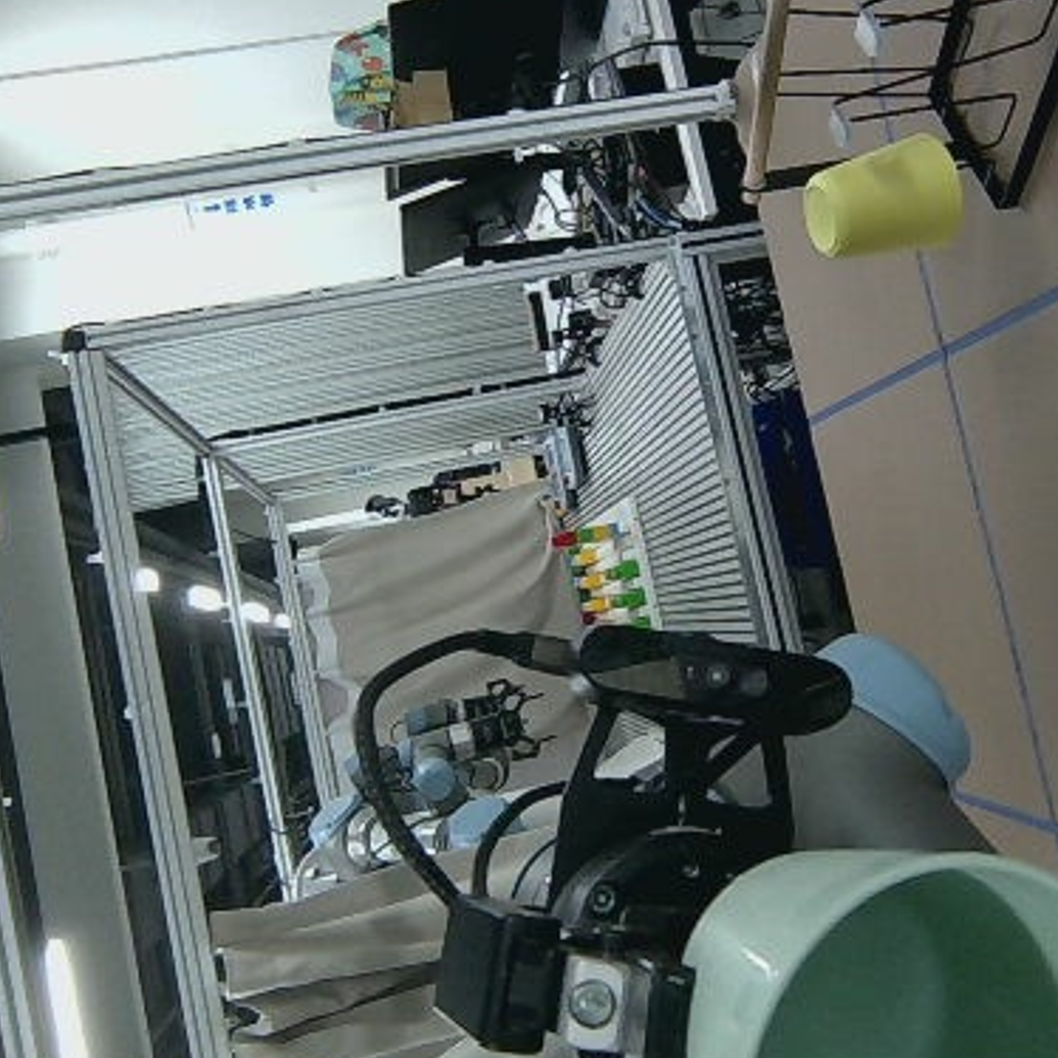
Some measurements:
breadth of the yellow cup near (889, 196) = 6.4 centimeters
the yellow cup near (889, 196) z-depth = 83.6 centimeters
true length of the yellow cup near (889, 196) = 10.1 centimeters
